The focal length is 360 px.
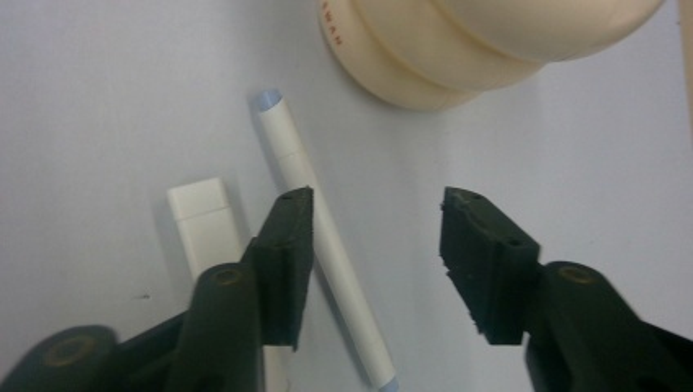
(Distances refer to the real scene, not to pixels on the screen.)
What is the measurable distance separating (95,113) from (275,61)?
0.074 m

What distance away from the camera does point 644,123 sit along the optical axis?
0.250 metres

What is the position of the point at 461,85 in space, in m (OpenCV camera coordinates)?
(0.044, -0.041, 0.134)

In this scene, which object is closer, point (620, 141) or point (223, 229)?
point (223, 229)

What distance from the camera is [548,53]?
0.339 feet

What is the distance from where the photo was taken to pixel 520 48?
10.2cm

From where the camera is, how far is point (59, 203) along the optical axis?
0.420 ft

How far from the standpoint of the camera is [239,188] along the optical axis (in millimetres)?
151

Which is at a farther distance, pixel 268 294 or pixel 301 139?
pixel 301 139

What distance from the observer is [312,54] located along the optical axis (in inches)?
6.46

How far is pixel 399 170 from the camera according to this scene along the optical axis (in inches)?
7.03

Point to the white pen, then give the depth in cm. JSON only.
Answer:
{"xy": [322, 245], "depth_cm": 15.5}

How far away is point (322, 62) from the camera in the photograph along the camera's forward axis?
16.6 centimetres

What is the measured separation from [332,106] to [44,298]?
0.134 metres

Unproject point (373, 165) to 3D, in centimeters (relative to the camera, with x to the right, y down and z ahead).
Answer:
(1.3, -1.4, 17.4)

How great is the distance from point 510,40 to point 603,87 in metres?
0.187

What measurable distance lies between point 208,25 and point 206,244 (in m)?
0.092
